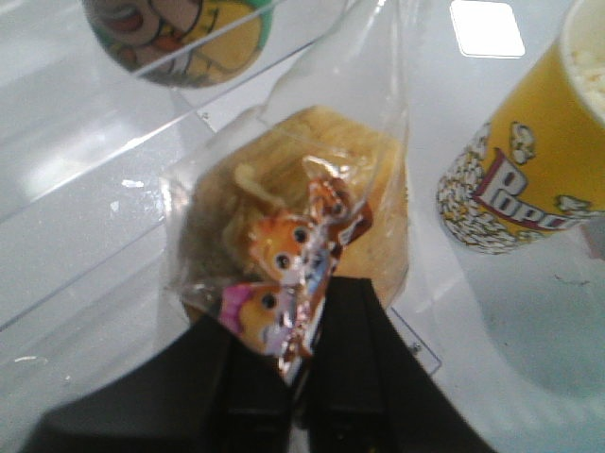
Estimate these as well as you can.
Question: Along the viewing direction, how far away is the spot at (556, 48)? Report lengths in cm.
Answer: About 24.1 cm

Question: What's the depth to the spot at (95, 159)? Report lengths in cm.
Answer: About 36.2 cm

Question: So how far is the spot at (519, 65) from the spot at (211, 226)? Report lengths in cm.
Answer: About 46.6 cm

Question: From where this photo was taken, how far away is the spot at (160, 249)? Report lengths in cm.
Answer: About 33.7 cm

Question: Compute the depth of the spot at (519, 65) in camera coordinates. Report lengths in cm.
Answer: About 47.8 cm

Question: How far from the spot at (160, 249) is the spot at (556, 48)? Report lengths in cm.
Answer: About 27.7 cm

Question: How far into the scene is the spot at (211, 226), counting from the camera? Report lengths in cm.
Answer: About 10.9 cm

